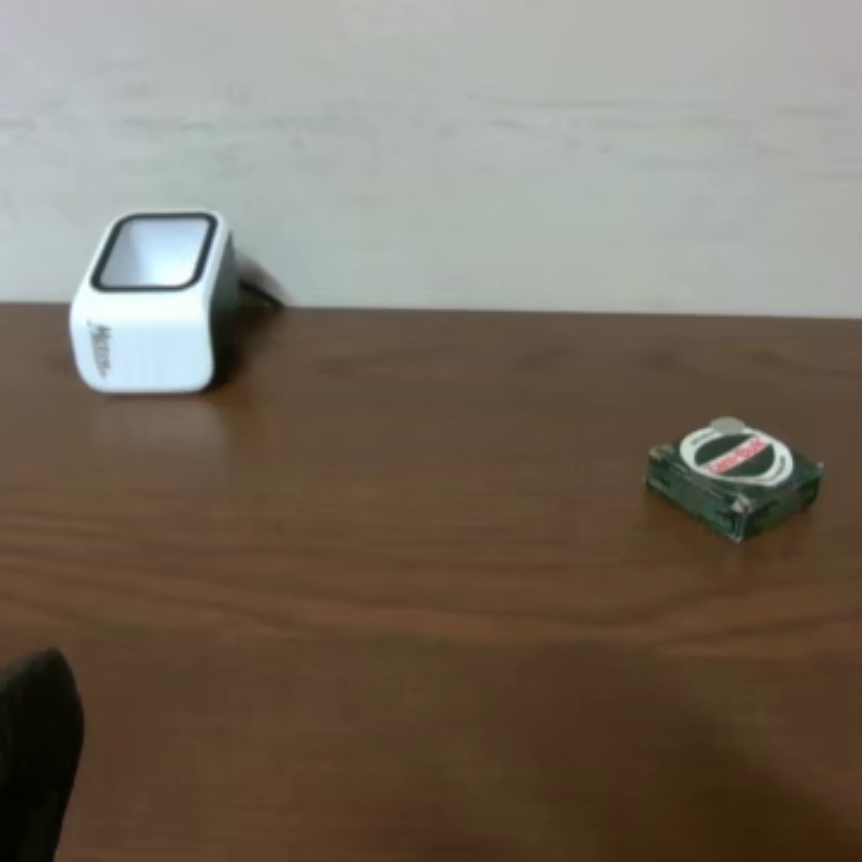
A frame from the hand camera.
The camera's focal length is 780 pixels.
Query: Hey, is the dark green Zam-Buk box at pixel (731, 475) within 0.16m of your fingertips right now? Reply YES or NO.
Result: NO.
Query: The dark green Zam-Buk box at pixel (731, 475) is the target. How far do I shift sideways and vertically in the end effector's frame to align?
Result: 0.132m right, 0.110m down.
